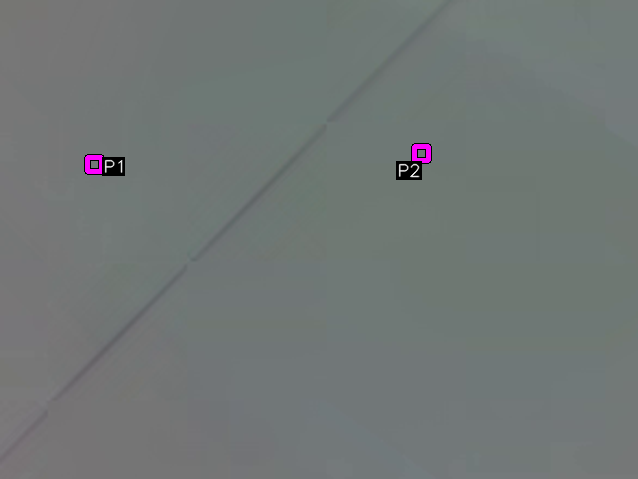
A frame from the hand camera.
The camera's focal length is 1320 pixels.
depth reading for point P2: 36.2 inches
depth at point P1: 38.6 inches
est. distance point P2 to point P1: 9.6 inches
